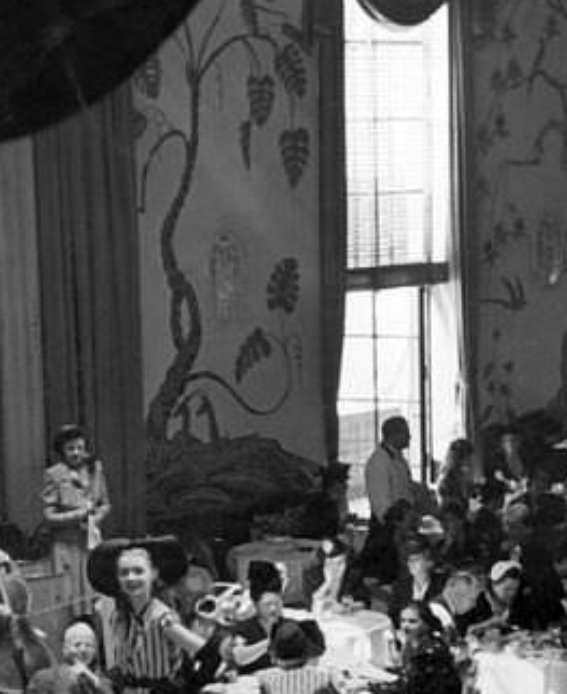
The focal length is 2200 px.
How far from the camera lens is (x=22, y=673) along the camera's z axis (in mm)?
7010

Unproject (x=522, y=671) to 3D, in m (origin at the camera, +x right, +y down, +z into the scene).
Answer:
(1.05, 1.43, 9.68)

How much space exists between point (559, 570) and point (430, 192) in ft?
6.68

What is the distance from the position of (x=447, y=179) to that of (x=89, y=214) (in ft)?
6.33

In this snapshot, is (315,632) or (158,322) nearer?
(158,322)

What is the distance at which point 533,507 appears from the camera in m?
7.49

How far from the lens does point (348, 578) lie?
8149 millimetres

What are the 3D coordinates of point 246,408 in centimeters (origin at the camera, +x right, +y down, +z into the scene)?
(-11, 19, 686)

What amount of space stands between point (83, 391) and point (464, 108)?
1.94 meters

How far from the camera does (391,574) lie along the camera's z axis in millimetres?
7995

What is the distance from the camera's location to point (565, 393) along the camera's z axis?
7.60 metres

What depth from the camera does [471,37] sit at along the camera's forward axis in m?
7.43

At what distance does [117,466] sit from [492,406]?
72.3 inches

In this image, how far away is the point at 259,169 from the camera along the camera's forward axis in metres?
7.04

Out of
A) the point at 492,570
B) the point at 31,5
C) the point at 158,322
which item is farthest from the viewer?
the point at 492,570

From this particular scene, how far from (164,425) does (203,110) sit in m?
0.93

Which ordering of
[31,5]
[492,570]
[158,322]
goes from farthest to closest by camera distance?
[492,570] > [158,322] > [31,5]

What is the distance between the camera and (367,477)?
728 cm

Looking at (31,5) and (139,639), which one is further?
(139,639)

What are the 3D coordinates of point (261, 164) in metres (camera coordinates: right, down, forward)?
(-0.07, -0.58, 7.03)

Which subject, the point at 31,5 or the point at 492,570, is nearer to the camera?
the point at 31,5

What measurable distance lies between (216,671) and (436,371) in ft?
4.84

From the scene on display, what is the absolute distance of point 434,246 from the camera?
761cm
